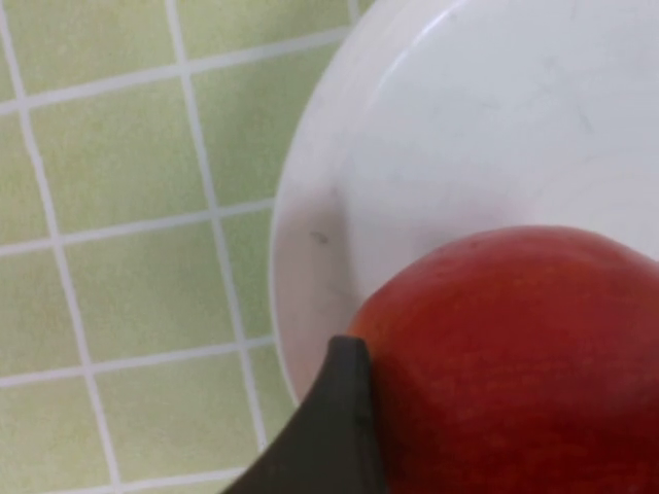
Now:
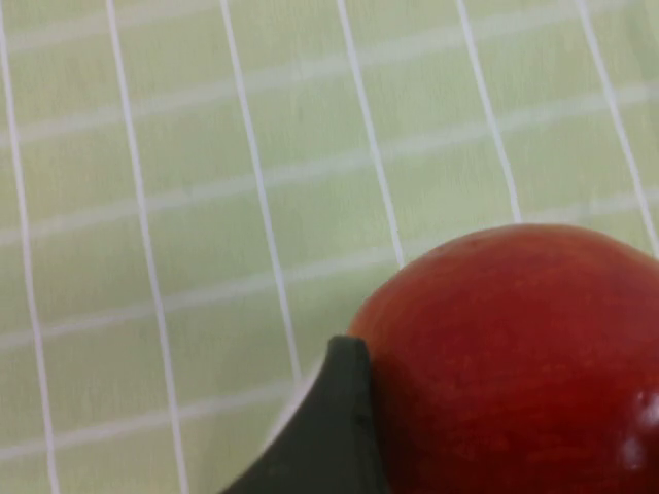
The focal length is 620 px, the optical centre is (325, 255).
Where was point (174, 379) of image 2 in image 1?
[179, 35]
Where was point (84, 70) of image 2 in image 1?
out of view
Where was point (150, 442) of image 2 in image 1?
[155, 120]
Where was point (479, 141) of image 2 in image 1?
out of view
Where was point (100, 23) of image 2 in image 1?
out of view
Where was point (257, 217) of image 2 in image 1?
out of view
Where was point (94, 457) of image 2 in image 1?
[84, 139]
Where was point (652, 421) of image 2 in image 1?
moved
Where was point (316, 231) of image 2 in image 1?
out of view
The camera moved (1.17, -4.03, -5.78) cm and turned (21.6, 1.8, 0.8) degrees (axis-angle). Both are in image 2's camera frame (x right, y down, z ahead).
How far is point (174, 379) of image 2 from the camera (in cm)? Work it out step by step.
Match in image 1: (179, 35)
Lens distortion: small
Corrected for the turn = (179, 35) rotated by (-21.6, -1.8, -0.8) degrees = (166, 279)
Disparity in y = 279 - 379 = -100 px
Pixels from centre = 279 - 255 = 24 px
Depth = (focal length * move down - pixels from centre * move ahead) / disparity = (620 * (-4.03) - 24 * (-5.78)) / (-100) = (-2498.6 - (-138.72)) / (-100) = -2359.88 / (-100) = 23.6 cm
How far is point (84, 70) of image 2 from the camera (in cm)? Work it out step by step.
Match in image 1: out of view, so can't triangulate
Depth: about 27.1 cm
